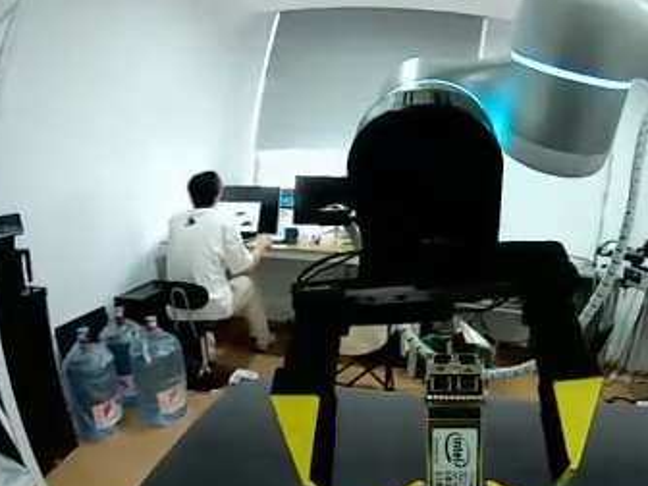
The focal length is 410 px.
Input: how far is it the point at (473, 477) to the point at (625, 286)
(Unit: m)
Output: About 2.60 m.
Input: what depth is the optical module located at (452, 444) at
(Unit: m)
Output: It's roughly 0.09 m from the lens.
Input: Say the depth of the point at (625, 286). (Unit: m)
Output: That's 1.97 m.
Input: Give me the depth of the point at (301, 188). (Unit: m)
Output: Maybe 2.91 m.
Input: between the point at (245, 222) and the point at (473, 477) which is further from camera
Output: It would be the point at (245, 222).
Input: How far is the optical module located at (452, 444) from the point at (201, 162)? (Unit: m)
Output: About 3.35 m, straight-line.
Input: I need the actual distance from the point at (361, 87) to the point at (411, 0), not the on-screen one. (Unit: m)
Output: It comes to 0.79 m.
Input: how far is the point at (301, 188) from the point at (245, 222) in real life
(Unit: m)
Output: It comes to 0.48 m.
